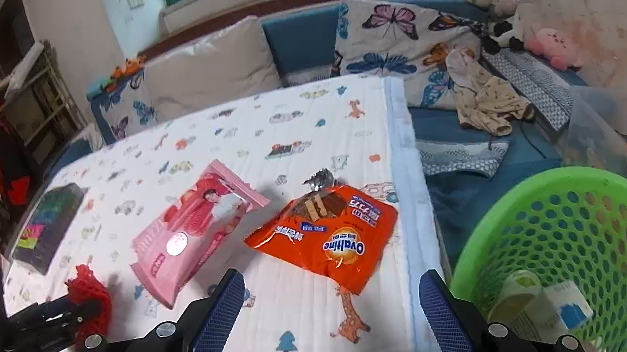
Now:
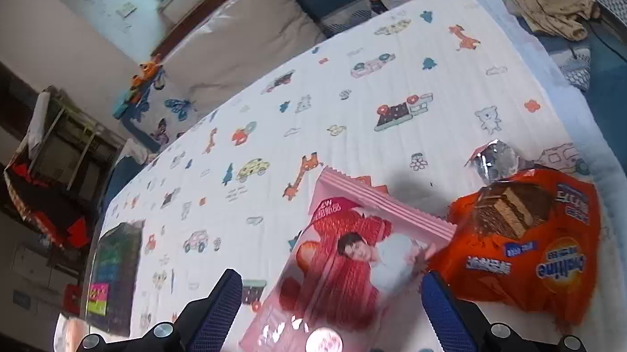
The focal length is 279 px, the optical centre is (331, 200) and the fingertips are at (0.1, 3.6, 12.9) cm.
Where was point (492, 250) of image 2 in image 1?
[293, 224]
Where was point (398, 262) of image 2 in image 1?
[228, 205]
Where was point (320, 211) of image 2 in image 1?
[202, 177]
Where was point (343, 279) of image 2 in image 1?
[199, 209]
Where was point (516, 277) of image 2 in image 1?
[306, 245]
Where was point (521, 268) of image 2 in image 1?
[311, 240]
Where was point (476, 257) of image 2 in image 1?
[282, 226]
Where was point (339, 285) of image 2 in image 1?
[196, 211]
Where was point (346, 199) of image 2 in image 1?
[218, 175]
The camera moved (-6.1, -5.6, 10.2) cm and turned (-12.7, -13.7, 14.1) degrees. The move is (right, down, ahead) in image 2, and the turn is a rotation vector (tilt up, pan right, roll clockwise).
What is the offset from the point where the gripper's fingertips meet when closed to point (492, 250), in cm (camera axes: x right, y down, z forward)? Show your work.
Same point in image 1: (293, 224)
Lens distortion: too large to triangulate
Depth ~ 12.6 cm
Right of the camera ~ 8.4 cm
Down from the camera ~ 2.6 cm
From the fingertips = (right, down, depth) - fingertips = (8.4, 2.6, 12.6) - (0.1, 3.6, 12.9) = (8.3, -1.0, -0.3) cm
Would the fingertips close on that exact spot? no
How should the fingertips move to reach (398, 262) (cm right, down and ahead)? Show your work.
Same point in image 1: (228, 205)
Lens distortion: too large to triangulate
Depth ~ 11.7 cm
Right of the camera = (x - centre x) * depth / focal length = (398 - 331) * 11.7 / 279 = 2.8 cm
Down from the camera = (y - centre y) * depth / focal length = (262 - 200) * 11.7 / 279 = 2.6 cm
From the fingertips = (right, down, depth) - fingertips = (2.8, 2.6, 11.7) - (0.1, 3.6, 12.9) = (2.7, -1.0, -1.2) cm
Would the fingertips close on that exact spot? maybe
